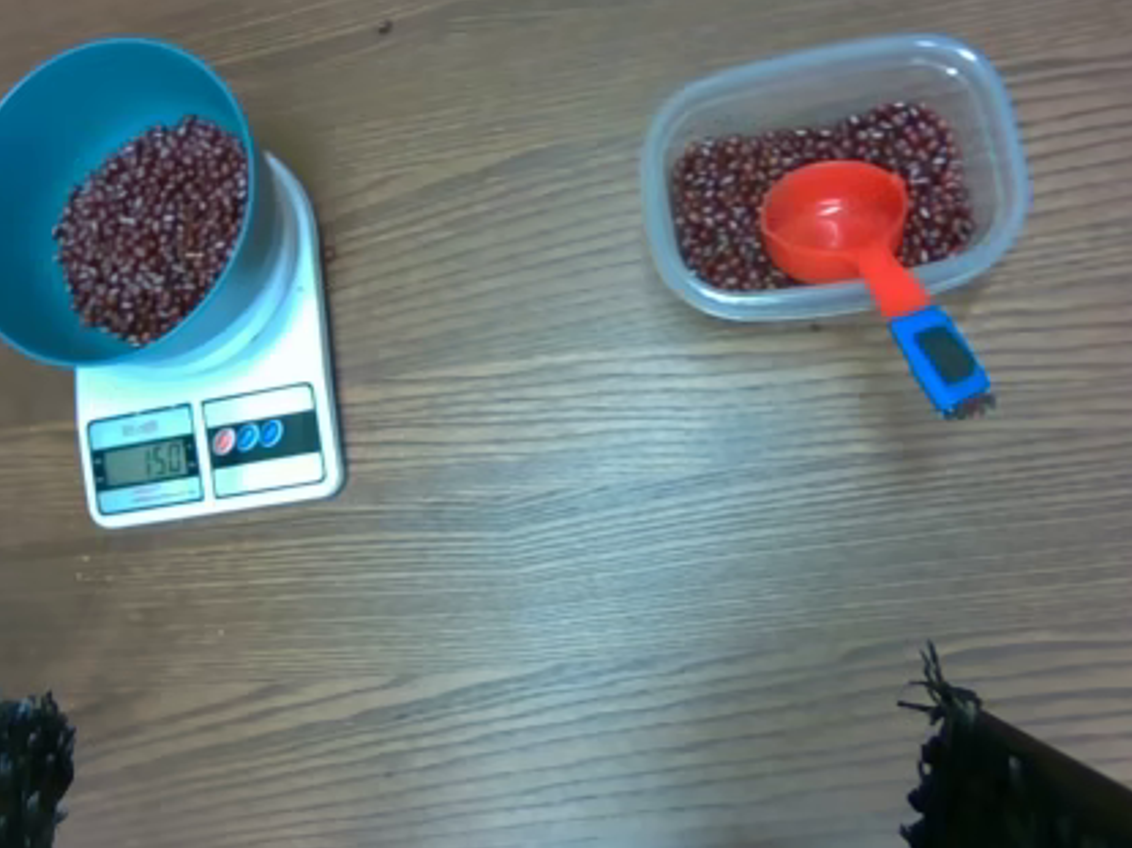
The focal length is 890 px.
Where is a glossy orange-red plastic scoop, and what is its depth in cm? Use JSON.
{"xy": [833, 211], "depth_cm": 41.2}
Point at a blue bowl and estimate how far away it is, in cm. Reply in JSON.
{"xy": [124, 85], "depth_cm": 46.7}
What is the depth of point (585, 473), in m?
0.467
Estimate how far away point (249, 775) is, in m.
0.483
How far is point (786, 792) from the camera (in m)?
0.426
